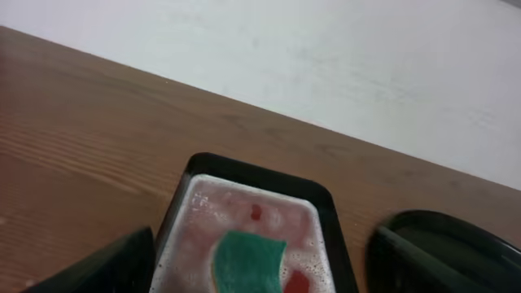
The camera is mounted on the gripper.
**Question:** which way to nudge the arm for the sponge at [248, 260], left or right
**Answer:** Left

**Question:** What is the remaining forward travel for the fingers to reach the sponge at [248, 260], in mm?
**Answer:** 98 millimeters

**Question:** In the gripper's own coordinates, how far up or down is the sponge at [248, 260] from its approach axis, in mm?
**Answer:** 125 millimeters down

